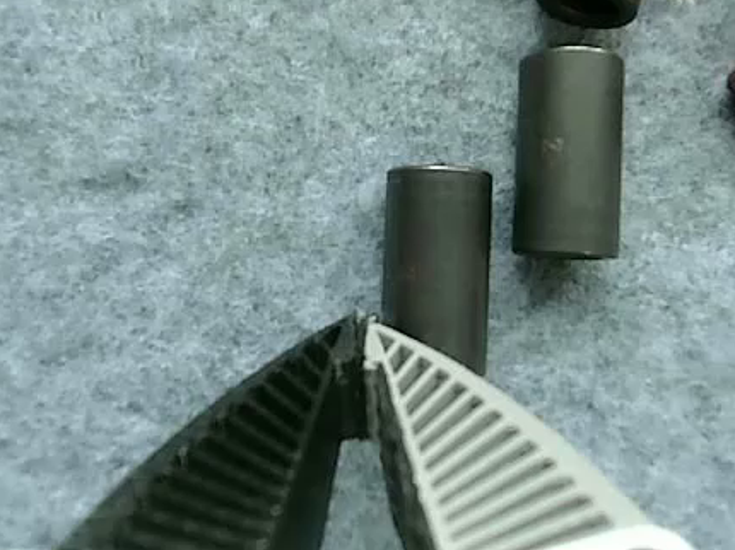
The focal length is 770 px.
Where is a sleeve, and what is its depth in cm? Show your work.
Pixel: (436, 262)
Edges: (384, 266), (488, 270)
Span in pixels = sqrt((488 - 384)**2 + (270 - 266)**2) = 104 px
Physical span ~ 1.7 cm
Depth = focal length * physical span / span in pixels = 770 * 1.7 / 104 = 12.6 cm
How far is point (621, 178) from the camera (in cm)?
14.0
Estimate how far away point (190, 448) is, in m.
0.095
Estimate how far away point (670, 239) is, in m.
0.139
